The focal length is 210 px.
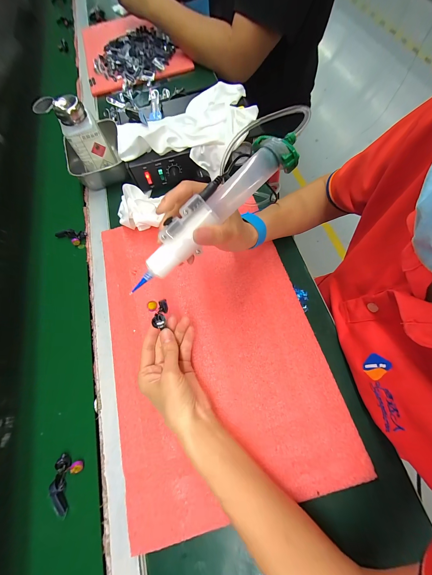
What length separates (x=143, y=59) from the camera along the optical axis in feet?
1.67

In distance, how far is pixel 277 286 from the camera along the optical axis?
307 millimetres

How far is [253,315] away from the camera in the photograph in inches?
11.63

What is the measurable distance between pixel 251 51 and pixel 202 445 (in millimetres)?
760

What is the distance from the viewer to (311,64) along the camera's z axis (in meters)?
0.69

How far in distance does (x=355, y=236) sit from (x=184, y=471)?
1.232 feet

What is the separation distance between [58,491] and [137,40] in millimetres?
890

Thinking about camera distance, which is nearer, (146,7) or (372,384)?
(372,384)

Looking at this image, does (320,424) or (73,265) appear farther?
(73,265)

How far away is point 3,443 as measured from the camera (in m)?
0.31

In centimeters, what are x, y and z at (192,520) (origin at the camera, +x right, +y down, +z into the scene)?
(-2.5, 24.7, 22.2)

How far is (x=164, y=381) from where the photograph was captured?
21.3cm

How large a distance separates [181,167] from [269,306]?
281 mm

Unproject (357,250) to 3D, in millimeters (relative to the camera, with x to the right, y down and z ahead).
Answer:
(176, -47, 263)

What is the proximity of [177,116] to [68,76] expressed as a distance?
1.959 ft

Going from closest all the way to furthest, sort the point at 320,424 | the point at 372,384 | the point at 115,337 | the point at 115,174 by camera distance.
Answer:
the point at 372,384
the point at 320,424
the point at 115,337
the point at 115,174

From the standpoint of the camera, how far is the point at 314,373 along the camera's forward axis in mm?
265

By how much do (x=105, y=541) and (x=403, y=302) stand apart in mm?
392

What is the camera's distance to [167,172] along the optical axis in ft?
1.21

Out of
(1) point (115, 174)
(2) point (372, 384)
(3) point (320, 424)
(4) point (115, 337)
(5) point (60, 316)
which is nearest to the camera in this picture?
(2) point (372, 384)

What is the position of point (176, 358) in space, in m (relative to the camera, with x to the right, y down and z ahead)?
(-0.042, 0.076, 0.225)

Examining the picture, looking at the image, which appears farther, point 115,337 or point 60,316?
point 60,316

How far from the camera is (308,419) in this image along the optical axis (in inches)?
9.79
